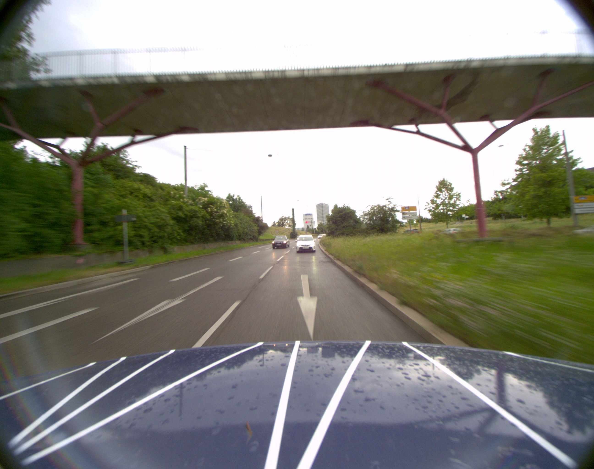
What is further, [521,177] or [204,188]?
[521,177]

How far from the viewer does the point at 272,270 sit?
10.3 meters

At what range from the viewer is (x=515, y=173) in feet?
93.2

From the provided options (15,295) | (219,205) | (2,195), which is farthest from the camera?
(219,205)

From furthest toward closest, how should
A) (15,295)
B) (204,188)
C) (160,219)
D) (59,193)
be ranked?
(204,188)
(160,219)
(59,193)
(15,295)

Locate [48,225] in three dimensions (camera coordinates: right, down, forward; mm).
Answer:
(-12150, -536, 10148)

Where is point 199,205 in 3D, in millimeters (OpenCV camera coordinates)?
(-9982, -3182, 21199)

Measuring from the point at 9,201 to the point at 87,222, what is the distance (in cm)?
299

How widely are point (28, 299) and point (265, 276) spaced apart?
703cm

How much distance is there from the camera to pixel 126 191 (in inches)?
632

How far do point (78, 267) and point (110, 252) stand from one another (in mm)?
1799

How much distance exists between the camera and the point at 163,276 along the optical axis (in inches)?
368

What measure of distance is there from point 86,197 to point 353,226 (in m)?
24.8

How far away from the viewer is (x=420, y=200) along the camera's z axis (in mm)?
49500

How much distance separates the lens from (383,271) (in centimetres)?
681

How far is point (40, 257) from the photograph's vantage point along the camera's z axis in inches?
354

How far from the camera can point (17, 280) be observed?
23.2ft

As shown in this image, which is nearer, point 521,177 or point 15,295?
point 15,295

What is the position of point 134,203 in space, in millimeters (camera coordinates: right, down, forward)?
(-11866, -2421, 15145)

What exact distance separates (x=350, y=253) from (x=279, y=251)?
11728 mm

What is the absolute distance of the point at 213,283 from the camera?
24.8ft

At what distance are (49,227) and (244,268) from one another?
9.02m

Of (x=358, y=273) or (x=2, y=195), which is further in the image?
(x=2, y=195)
